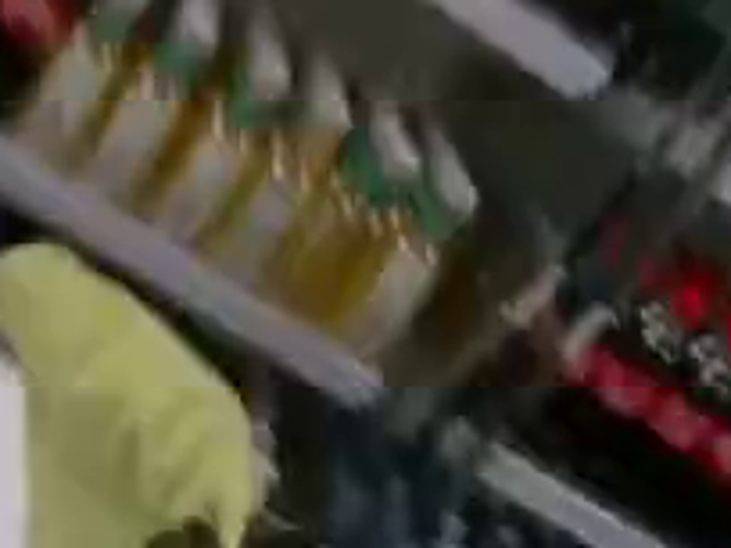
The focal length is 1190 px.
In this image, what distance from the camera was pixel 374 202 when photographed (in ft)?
3.76

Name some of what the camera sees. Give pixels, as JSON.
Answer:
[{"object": "T-shirt", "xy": [123, 420]}]

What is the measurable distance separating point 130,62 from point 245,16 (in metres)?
0.17

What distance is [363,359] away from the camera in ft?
3.84

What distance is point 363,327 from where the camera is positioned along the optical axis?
3.822 ft

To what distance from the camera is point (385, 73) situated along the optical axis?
4.509 feet

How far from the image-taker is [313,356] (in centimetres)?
113.7

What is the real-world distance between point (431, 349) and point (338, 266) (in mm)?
117

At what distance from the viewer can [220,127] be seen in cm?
108.0

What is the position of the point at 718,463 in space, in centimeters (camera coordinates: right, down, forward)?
(35.0, 19.3, 128.9)

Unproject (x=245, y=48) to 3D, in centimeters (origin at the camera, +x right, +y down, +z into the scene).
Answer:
(-11.6, -21.2, 110.4)

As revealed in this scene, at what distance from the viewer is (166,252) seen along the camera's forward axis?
3.547 ft

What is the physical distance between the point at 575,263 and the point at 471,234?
0.15m

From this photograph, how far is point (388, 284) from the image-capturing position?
1158 mm
